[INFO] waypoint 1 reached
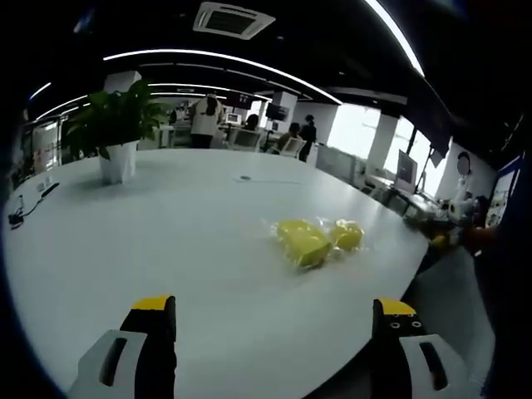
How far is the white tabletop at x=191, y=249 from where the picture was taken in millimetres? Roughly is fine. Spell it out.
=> Two hundred sixty-four millimetres
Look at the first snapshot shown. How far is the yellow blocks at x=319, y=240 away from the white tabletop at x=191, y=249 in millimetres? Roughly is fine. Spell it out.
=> Two hundred twenty-one millimetres
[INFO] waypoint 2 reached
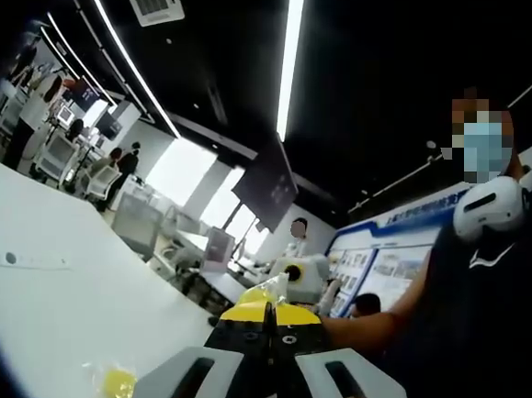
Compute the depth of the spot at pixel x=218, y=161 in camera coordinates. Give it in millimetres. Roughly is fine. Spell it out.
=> Five thousand one hundred eighty-two millimetres
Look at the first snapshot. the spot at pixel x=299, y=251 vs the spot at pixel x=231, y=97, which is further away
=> The spot at pixel x=231, y=97
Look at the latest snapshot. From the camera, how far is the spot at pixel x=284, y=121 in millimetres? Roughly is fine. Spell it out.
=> Two thousand two hundred thirty millimetres
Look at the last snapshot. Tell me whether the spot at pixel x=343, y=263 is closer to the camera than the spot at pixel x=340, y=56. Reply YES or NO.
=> NO
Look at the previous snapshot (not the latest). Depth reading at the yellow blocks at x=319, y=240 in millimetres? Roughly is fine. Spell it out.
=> Three hundred five millimetres
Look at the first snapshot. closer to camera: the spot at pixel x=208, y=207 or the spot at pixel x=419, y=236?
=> The spot at pixel x=208, y=207
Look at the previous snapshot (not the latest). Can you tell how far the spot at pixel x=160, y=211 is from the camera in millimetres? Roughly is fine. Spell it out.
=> Three hundred thirty-one millimetres
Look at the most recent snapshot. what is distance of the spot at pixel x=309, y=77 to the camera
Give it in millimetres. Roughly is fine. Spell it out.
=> One thousand nine hundred thirty-four millimetres
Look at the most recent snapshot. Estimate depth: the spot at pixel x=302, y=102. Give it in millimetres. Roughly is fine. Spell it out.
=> Two thousand three hundred fifty-two millimetres
